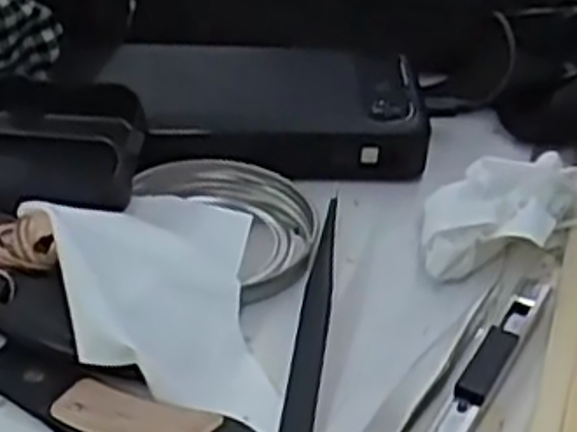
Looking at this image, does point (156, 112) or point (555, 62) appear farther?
point (555, 62)

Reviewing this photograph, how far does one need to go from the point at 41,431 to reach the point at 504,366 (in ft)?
0.480

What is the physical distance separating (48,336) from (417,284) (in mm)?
133

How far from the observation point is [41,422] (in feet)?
0.978

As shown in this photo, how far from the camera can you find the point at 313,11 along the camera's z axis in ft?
1.680

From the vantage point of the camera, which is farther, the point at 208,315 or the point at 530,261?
the point at 530,261

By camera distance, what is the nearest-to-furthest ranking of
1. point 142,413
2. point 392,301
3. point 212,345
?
point 142,413
point 212,345
point 392,301

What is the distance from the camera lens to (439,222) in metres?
0.370

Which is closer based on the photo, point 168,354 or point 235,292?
point 168,354

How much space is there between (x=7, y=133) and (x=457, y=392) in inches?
8.08

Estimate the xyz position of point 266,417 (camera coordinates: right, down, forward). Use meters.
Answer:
(-0.007, 0.062, 0.307)

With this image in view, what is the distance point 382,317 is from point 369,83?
0.122 meters

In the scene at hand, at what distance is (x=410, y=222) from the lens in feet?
1.308

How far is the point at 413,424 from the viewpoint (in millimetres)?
302

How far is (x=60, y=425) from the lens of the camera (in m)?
0.295

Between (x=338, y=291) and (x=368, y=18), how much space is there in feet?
0.617

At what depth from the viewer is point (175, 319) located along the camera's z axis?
0.323m

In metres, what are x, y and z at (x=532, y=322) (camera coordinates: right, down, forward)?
(0.082, 0.036, 0.344)

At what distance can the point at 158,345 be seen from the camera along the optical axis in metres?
0.308

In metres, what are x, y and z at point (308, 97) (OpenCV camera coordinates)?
(0.008, -0.048, 0.412)

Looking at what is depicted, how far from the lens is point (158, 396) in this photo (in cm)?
29.7

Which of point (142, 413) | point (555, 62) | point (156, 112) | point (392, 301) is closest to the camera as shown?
point (142, 413)

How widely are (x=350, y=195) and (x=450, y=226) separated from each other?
5.7cm
